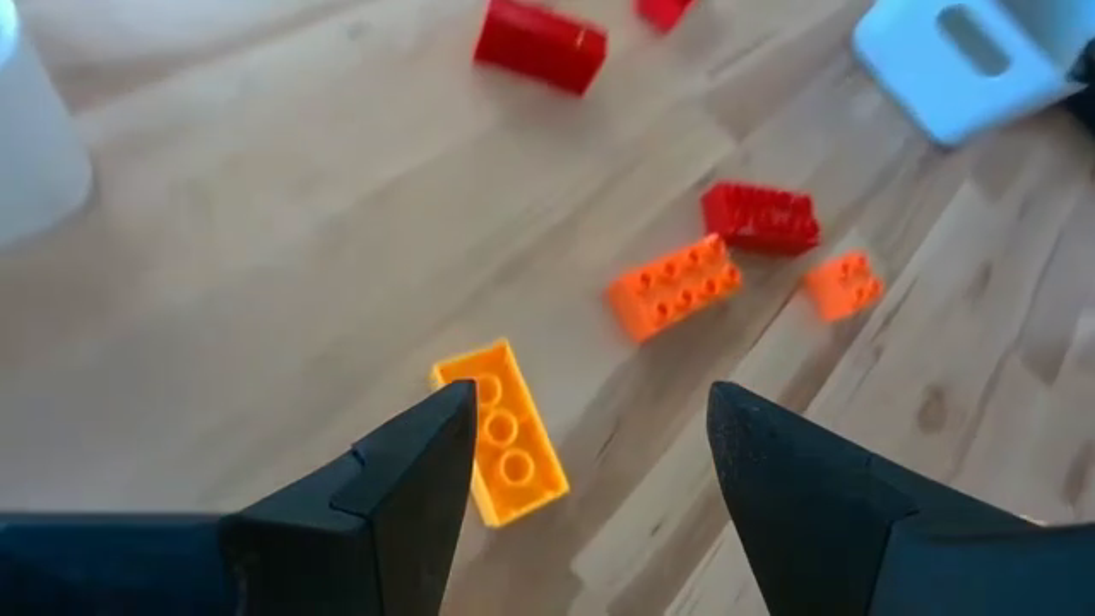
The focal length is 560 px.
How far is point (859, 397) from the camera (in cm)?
31.0
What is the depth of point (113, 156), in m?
0.216
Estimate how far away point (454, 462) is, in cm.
8.7
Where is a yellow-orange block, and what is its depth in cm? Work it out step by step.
Location: (498, 430)
Edges: (462, 355), (529, 512)
Size in the image = √((529 − 462)² + (512 − 355)²) = 171 px
Physical size ≈ 6.6 cm
Distance = focal length × physical size ÷ size in the image = 560 × 6.6 ÷ 171 = 21.6 cm
